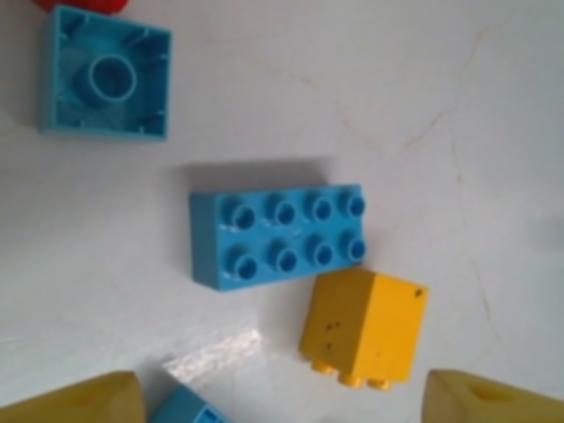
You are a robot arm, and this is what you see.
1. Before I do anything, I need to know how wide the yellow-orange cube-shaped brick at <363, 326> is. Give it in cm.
around 4.4 centimetres
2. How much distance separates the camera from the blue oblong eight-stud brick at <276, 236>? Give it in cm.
around 17.2 centimetres
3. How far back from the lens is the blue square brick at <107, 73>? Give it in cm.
around 14.2 centimetres
